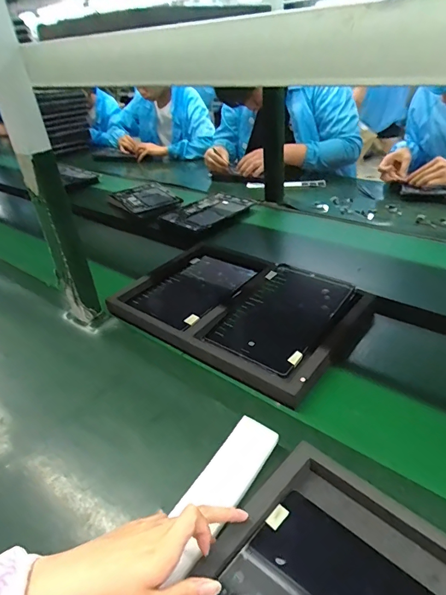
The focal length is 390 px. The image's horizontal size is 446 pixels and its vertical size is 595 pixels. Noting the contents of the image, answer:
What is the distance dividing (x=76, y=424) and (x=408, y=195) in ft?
3.462

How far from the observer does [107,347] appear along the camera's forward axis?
0.642 meters

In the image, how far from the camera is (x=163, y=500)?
1.491 feet

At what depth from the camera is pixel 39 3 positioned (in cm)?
137.4

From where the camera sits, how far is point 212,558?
14.62 inches

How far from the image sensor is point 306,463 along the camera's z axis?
1.462ft

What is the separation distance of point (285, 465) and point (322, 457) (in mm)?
46

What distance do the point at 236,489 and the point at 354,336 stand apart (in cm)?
34.0

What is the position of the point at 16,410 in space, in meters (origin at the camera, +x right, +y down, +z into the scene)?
(-0.294, 0.161, 0.556)

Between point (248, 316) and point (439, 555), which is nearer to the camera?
point (439, 555)

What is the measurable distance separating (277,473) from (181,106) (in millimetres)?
1411

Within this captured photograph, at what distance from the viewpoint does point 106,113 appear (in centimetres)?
150.5

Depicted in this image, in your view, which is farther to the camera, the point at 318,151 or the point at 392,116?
the point at 392,116

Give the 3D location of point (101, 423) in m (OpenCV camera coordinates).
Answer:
(-0.170, 0.175, 0.547)

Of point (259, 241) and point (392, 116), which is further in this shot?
point (392, 116)

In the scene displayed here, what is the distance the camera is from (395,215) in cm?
105.7

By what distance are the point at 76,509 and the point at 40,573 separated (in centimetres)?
14.6

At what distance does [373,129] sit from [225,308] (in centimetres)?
191.7

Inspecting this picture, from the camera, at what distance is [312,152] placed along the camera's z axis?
134.2cm

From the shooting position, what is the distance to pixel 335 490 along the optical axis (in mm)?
430

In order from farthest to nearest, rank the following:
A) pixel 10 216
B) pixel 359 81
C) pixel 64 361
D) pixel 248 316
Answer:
1. pixel 10 216
2. pixel 248 316
3. pixel 64 361
4. pixel 359 81

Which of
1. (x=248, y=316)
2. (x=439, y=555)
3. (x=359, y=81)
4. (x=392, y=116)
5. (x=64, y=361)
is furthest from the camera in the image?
(x=392, y=116)

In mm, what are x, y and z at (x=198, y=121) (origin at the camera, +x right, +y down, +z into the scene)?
(-95, -688, 1526)
